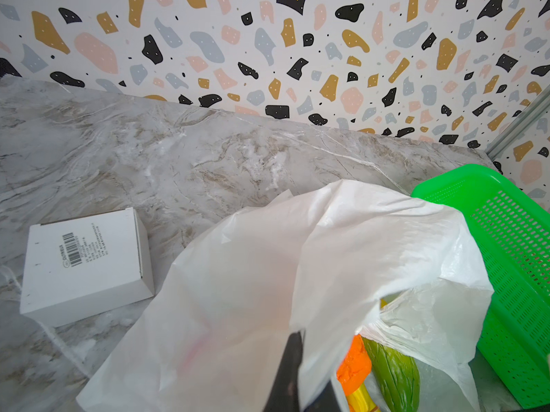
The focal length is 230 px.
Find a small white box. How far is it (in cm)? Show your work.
Location: (88, 263)
Endpoints: (73, 219), (91, 315)
Size in pixels = √((91 - 73)² + (315 - 219)²) = 98 px
Physical size ≈ 9.9 cm
Distance = focal length × physical size / size in pixels = 230 × 9.9 / 98 = 23.2 cm
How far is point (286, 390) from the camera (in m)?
0.07
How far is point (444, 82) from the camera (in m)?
0.54
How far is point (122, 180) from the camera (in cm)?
35.0
